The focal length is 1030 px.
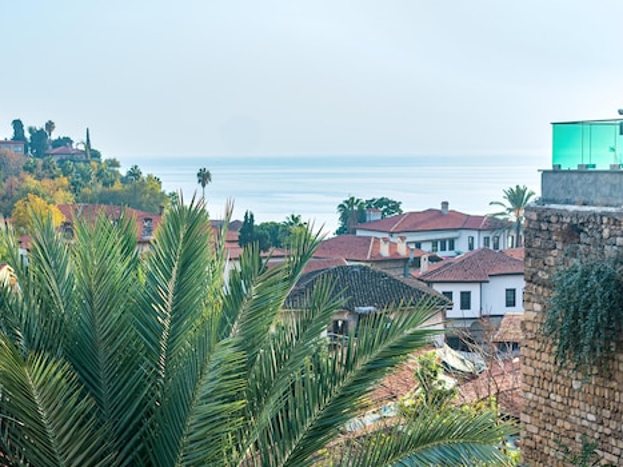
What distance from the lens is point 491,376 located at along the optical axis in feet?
51.8

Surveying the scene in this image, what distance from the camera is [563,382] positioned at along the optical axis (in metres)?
11.8

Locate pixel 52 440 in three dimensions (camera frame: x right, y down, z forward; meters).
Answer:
(-1.28, 1.02, 5.08)

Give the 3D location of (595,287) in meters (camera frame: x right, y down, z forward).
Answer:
(2.94, 0.56, 10.71)

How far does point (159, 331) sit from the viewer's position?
6.01 meters

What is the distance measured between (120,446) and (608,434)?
23.1 feet

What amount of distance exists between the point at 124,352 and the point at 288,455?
3.57ft

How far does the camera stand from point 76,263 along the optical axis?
6117mm

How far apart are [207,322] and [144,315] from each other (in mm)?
472

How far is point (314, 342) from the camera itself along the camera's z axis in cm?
618

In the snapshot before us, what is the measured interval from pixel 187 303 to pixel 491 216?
64947mm

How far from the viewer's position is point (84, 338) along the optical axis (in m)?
5.78

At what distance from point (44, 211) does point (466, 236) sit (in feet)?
212

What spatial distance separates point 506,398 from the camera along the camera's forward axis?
16.5 metres

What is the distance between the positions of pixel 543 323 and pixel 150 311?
22.3ft

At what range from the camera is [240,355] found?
5.44 m

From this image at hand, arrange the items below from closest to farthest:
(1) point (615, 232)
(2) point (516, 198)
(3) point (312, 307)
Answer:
(3) point (312, 307) → (1) point (615, 232) → (2) point (516, 198)

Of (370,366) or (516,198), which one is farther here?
(516,198)

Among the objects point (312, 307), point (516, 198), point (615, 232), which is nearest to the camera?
point (312, 307)

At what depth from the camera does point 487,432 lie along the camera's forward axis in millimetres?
6121

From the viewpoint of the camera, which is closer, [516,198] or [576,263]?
[576,263]

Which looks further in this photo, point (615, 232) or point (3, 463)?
point (615, 232)

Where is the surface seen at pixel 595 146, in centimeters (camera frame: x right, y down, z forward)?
(317, -98, 1156)
